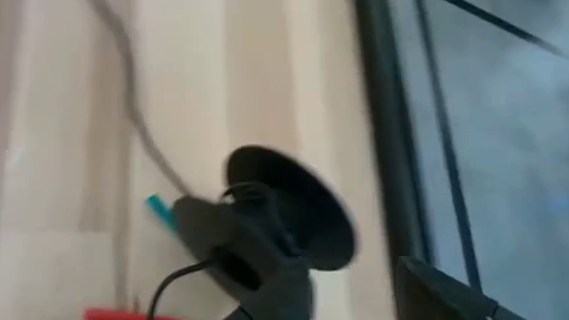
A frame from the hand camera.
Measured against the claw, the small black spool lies left.
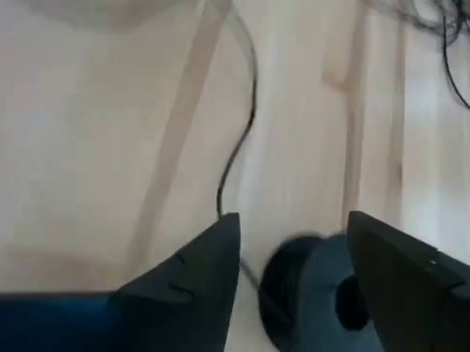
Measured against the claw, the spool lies right.
